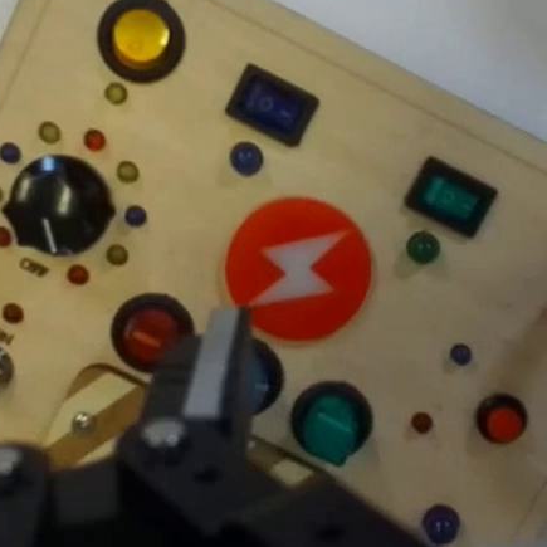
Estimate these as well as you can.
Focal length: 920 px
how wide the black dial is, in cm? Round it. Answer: 3
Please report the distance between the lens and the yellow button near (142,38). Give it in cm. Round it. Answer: 24
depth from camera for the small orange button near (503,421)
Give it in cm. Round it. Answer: 25
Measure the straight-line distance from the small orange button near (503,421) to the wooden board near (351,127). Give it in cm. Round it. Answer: 9
